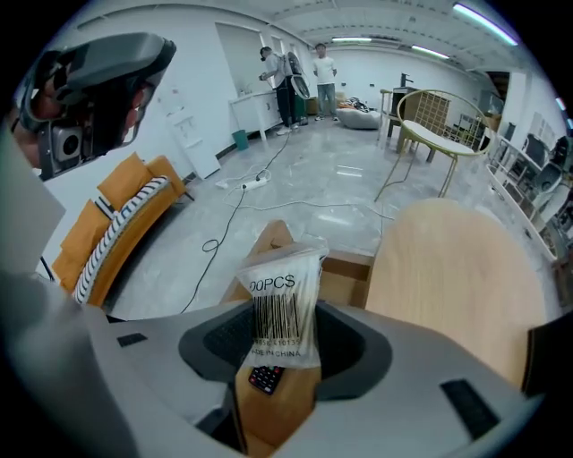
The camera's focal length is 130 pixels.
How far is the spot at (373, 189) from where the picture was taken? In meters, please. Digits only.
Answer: 0.877
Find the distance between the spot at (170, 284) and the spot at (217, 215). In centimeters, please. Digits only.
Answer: 59.4
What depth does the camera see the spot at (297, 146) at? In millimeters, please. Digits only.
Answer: 1614
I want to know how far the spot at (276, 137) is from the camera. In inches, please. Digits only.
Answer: 82.4
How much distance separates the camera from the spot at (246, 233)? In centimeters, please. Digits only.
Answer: 82.0
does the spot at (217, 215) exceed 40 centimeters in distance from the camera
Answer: Yep.
